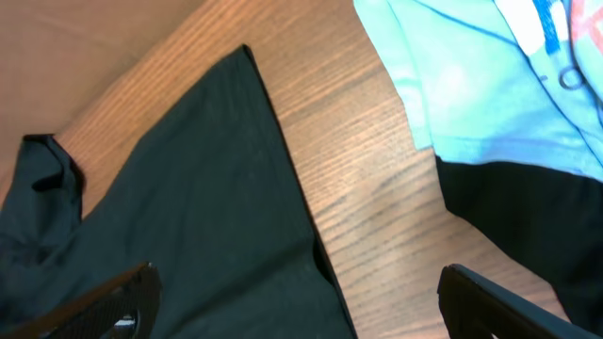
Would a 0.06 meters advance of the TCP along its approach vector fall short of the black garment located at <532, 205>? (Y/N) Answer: Y.
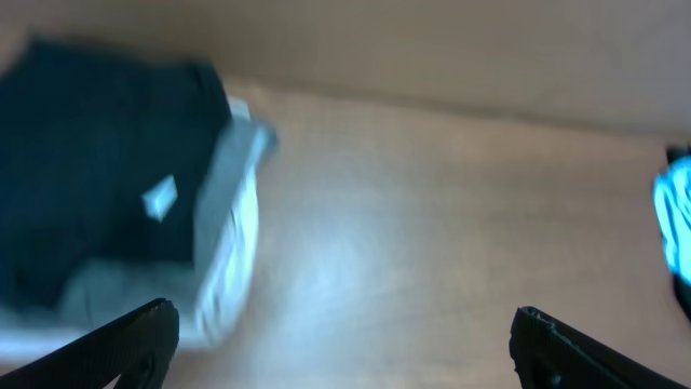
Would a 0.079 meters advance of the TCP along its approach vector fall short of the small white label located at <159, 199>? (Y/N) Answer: Y.
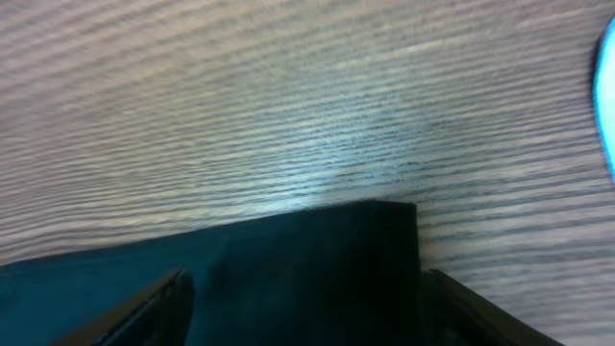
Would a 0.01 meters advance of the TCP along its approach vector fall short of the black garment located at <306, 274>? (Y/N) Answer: Y.
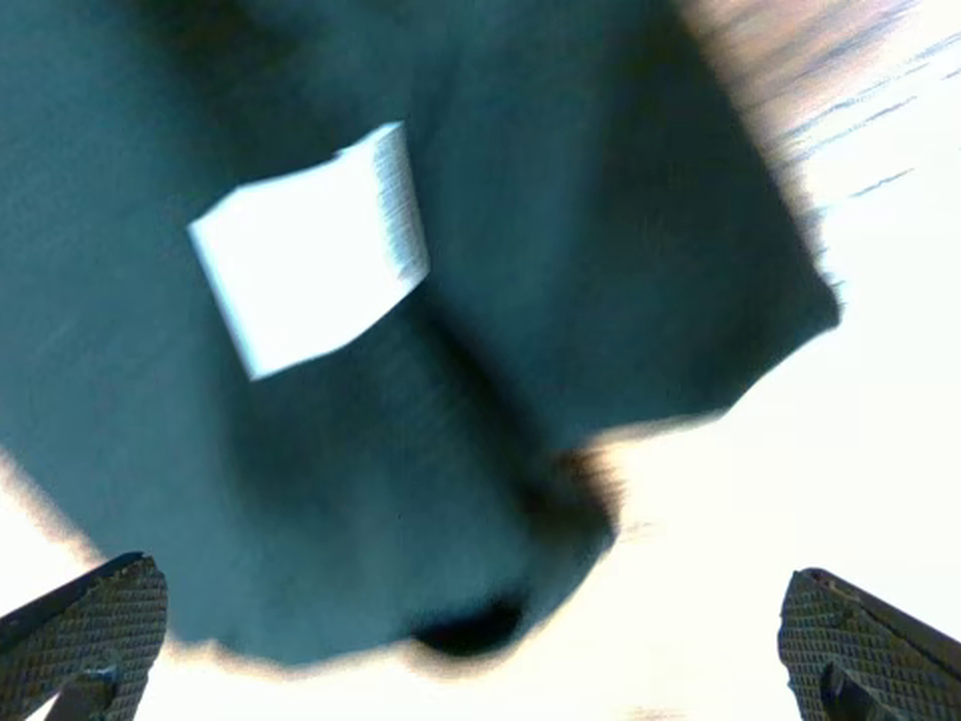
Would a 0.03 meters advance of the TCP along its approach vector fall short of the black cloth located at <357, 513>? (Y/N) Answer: Y.
